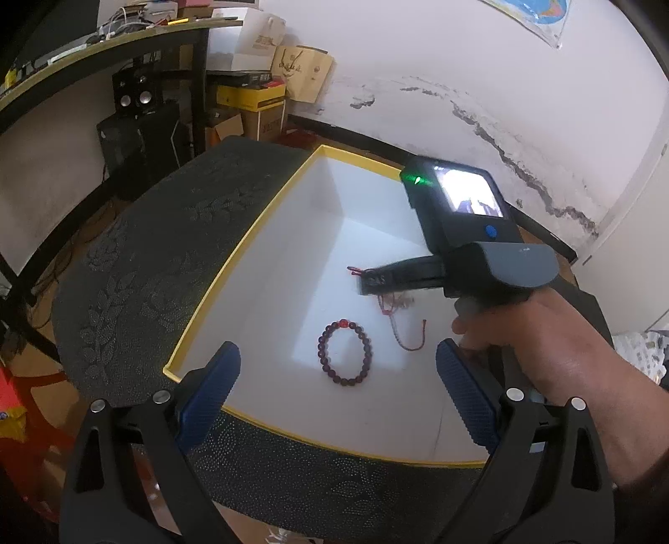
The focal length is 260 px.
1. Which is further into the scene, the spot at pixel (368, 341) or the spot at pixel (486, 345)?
spot at pixel (368, 341)
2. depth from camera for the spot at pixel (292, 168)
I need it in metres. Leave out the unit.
0.46
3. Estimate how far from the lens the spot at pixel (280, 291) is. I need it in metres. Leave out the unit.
0.29
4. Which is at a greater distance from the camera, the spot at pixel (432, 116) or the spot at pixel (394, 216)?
spot at pixel (432, 116)
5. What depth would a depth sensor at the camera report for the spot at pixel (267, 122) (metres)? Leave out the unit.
1.16
